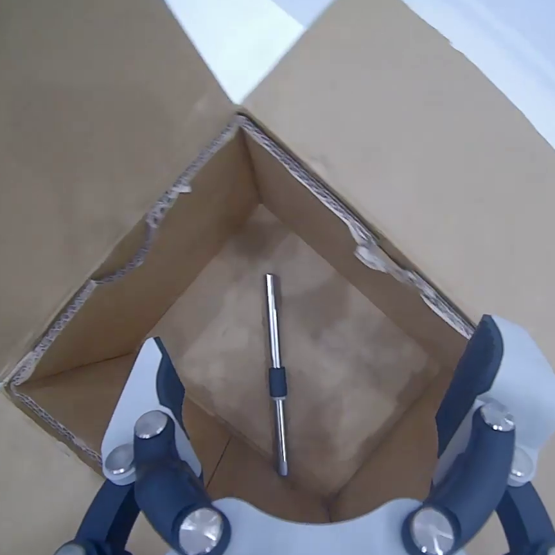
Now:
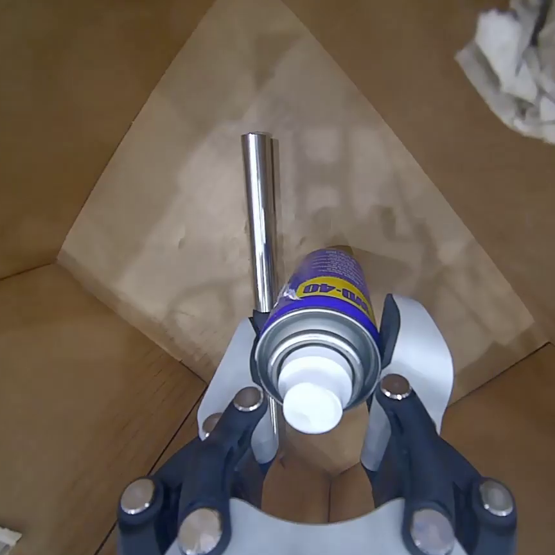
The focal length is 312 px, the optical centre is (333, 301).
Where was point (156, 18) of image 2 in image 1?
[232, 227]
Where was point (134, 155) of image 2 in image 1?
[201, 287]
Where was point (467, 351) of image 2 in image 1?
[399, 384]
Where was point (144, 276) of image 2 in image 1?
[195, 358]
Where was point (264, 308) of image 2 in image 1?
[276, 368]
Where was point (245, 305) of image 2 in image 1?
[261, 371]
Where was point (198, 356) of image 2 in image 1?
[226, 413]
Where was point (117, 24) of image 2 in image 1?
[221, 232]
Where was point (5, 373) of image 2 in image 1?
hidden
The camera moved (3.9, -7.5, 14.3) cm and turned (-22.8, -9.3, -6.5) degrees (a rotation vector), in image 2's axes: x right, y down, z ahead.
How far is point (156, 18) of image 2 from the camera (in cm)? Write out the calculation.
In image 1: (232, 227)
Lens distortion: too large to triangulate
Depth: about 12.5 cm
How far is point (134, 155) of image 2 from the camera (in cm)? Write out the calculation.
In image 1: (201, 287)
Lens distortion: too large to triangulate
Depth: about 17.9 cm
